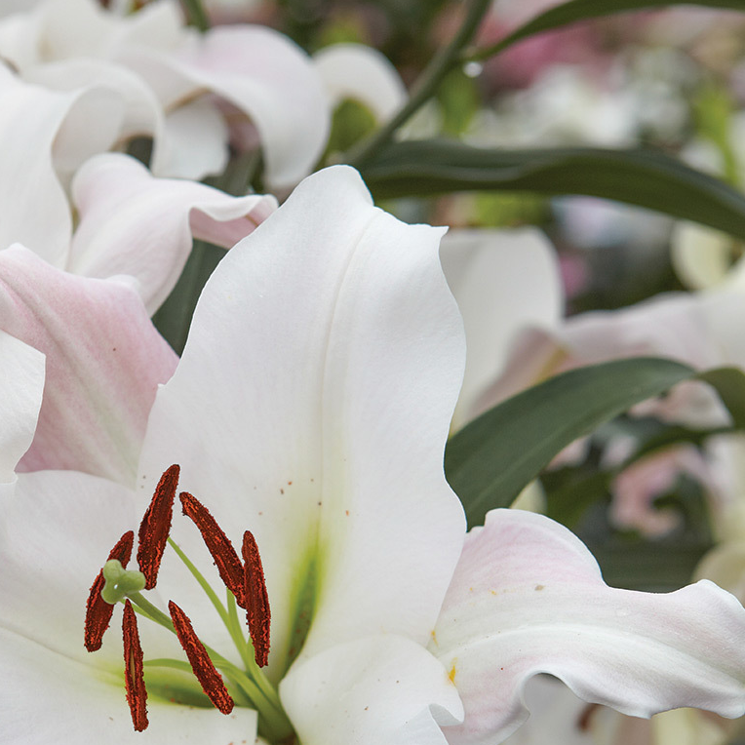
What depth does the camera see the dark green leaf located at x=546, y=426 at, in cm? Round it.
About 45 cm

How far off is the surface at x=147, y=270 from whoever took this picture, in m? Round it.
About 0.40 m

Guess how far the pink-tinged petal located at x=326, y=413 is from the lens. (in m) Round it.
About 0.38 m

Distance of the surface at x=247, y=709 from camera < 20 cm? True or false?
False

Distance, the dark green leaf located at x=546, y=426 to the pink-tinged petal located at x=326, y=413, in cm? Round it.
About 9 cm

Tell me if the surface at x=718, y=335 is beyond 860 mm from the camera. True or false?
False

